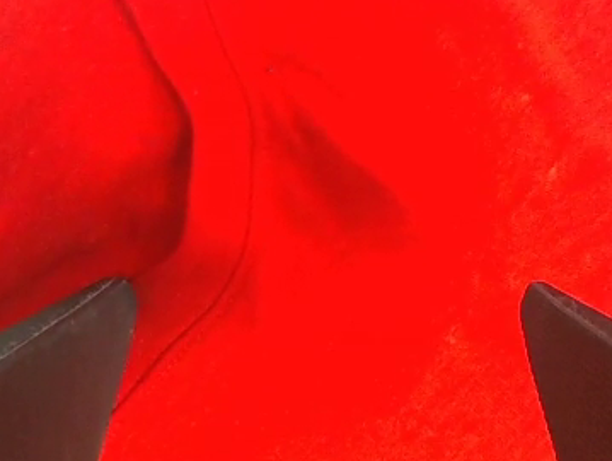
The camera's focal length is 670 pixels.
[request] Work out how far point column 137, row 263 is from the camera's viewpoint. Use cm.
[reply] About 14.9cm.
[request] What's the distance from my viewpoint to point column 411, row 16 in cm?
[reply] About 15.5cm.
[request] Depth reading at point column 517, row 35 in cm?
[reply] About 16.5cm.
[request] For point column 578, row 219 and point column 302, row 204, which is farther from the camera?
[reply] Point column 578, row 219.
